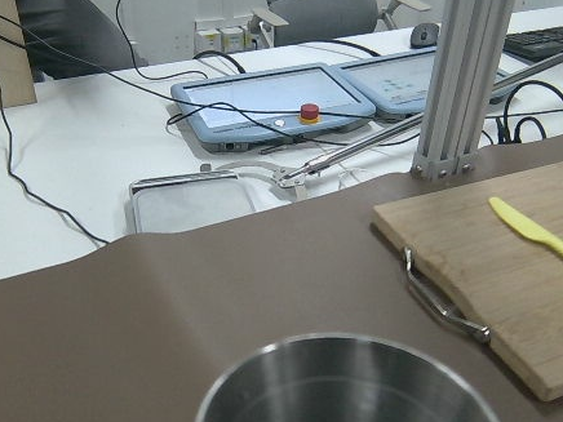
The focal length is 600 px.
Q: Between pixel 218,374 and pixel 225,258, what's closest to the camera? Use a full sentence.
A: Comparing how far pixel 218,374 and pixel 225,258 are from the camera, the nearer is pixel 218,374.
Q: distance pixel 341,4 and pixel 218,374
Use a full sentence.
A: The segment joining pixel 341,4 and pixel 218,374 has a length of 186.7 cm.
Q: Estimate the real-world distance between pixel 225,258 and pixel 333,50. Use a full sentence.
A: distance from pixel 225,258 to pixel 333,50 is roughly 83.2 cm
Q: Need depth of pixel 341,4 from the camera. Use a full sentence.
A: By my estimate, pixel 341,4 is 208.4 cm from the camera.
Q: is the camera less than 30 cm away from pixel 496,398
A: No
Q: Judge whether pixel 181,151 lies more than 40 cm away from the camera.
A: Yes
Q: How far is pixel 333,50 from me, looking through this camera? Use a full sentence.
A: In this image, the depth of pixel 333,50 is roughly 126.1 cm.
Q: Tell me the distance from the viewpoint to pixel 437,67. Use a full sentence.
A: The picture puts pixel 437,67 at a depth of 59.9 cm.
